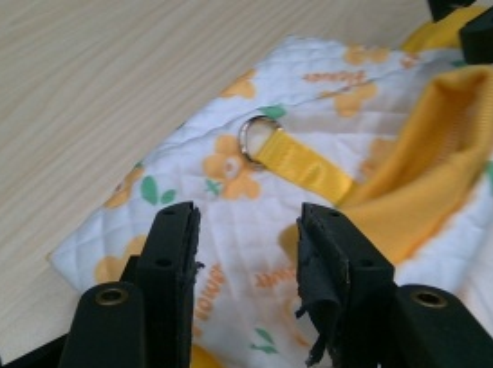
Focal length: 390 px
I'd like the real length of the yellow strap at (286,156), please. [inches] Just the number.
1.6
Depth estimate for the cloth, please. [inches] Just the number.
7.2
